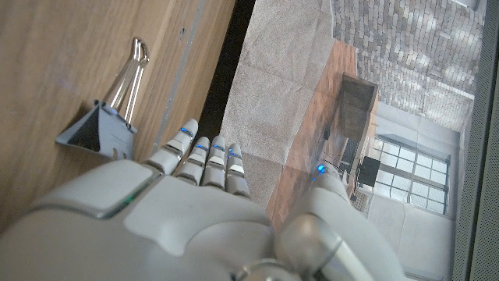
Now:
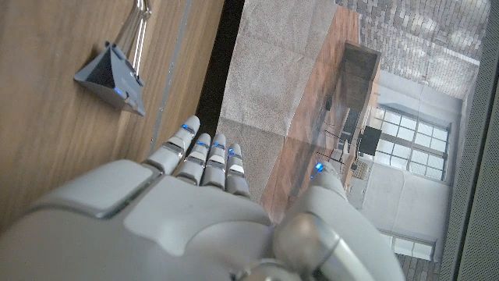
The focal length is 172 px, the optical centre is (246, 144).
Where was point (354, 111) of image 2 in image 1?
[352, 141]
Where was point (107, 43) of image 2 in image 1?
[96, 101]
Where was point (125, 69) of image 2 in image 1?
[114, 123]
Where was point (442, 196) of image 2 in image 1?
[445, 231]
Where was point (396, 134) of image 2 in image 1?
[395, 165]
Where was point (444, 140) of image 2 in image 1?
[443, 173]
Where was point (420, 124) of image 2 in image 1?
[419, 156]
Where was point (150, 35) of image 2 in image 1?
[147, 77]
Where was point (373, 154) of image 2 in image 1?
[372, 186]
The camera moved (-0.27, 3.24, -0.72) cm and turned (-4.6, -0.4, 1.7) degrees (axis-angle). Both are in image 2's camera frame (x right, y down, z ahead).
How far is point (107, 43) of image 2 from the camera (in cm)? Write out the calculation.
In image 1: (96, 101)
Lens distortion: small, but non-square pixels can throw off triangulation
Depth ≈ 12.0 cm
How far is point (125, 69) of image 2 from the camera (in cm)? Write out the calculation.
In image 1: (114, 123)
Lens distortion: small, but non-square pixels can throw off triangulation
Depth ≈ 13.7 cm
